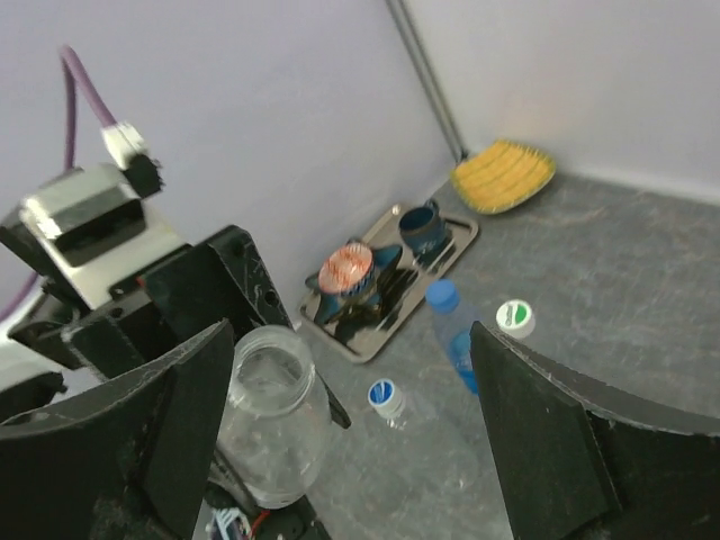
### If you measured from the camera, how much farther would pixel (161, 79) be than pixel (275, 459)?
About 47.3 cm

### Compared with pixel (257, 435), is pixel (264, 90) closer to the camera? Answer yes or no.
No

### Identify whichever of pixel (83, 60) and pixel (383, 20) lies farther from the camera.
Pixel (383, 20)

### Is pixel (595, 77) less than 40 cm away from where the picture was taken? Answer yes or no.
No

